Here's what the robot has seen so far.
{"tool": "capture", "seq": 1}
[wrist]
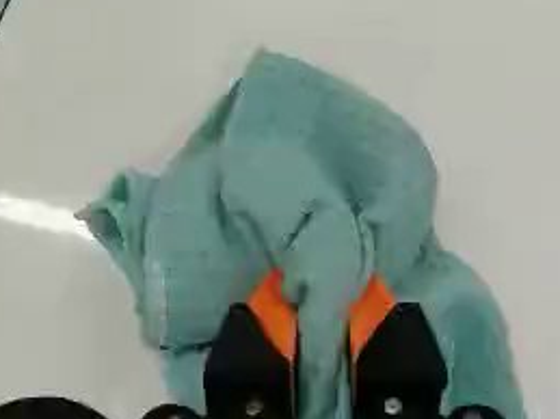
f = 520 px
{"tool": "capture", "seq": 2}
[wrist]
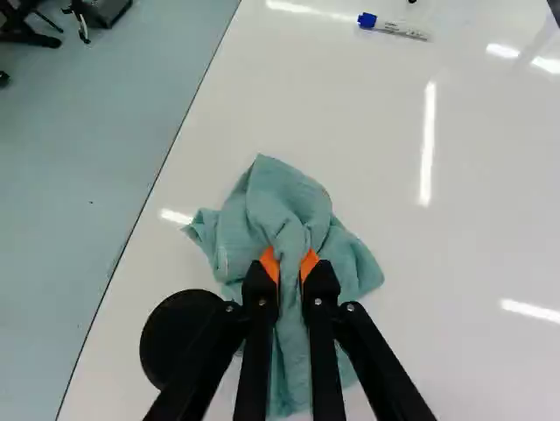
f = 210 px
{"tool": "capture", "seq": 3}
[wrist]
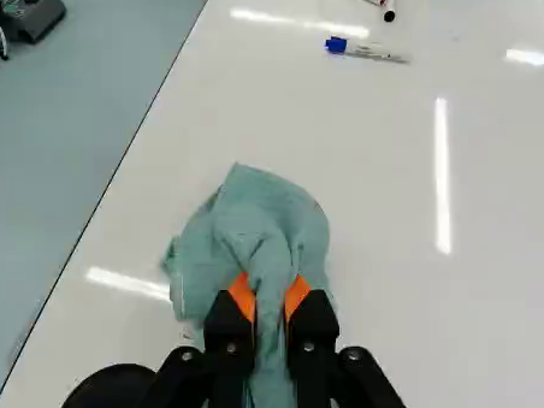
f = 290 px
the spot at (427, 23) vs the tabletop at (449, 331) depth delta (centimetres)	27
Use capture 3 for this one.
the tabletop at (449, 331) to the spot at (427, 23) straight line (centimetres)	49
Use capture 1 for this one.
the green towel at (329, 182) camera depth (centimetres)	16
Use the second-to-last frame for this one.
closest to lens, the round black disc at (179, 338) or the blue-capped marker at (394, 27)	round black disc
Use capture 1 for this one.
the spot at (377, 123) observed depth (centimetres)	17
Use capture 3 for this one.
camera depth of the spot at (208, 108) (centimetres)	37
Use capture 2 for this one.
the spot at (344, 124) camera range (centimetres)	28
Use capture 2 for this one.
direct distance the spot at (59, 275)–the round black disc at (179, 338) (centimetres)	121
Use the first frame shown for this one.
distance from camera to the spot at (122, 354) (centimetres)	22
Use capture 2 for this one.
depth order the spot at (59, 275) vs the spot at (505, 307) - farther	spot at (59, 275)
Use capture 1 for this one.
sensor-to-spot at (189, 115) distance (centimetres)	26
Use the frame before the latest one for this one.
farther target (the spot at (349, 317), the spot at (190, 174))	spot at (190, 174)
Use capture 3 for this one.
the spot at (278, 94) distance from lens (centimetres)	39
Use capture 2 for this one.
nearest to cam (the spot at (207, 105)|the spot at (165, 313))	spot at (165, 313)
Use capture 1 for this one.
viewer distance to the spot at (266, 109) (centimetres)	17
